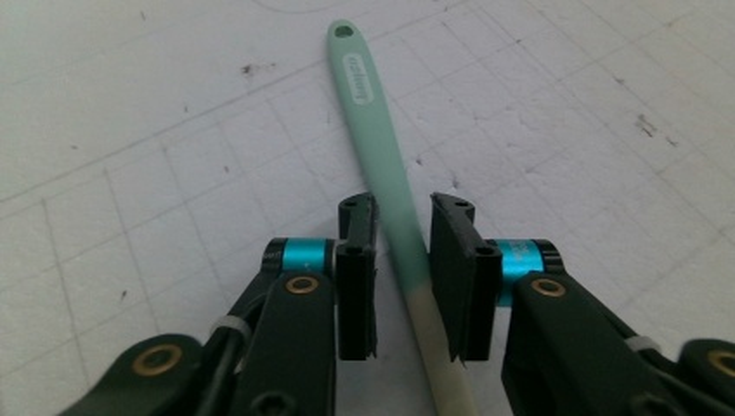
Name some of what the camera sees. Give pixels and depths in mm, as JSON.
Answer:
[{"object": "mint-green handle", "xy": [373, 130], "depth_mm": 130}]

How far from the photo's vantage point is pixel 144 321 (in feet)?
0.354

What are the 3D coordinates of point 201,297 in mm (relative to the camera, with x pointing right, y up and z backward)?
(-49, -26, -111)

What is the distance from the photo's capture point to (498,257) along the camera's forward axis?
2.76 inches

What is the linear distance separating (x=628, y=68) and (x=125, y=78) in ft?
0.649

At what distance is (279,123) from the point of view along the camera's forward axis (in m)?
0.137

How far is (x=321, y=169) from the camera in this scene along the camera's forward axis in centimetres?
12.9

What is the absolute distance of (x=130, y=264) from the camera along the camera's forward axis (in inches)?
4.52

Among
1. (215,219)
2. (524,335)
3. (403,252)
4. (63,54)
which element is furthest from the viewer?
(63,54)

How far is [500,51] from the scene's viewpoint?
151 mm

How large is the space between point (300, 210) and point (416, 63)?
0.076 m

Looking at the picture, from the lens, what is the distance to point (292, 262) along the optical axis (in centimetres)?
8.0

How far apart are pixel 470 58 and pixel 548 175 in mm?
58

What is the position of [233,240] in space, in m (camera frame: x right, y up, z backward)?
(-0.042, -0.010, -0.118)

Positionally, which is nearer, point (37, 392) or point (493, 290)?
point (493, 290)

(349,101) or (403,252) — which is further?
(349,101)

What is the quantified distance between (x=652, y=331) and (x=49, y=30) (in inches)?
9.72

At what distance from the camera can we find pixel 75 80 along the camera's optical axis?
0.146m
